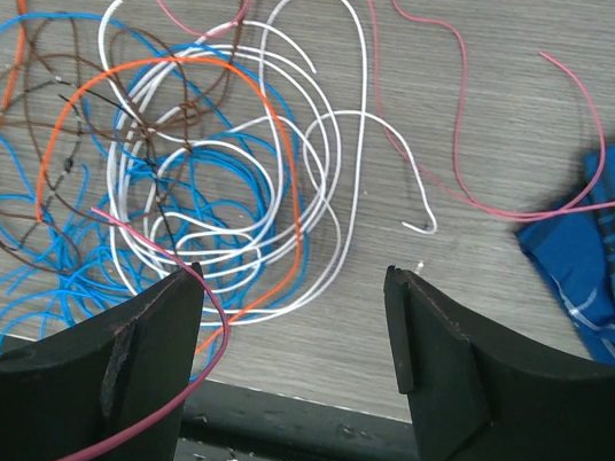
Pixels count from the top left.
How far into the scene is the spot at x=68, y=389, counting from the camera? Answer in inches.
2.6 inches
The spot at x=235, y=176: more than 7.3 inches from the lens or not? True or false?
True
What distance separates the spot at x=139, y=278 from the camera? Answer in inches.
10.7 inches
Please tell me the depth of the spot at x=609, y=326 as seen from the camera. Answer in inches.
9.6 inches
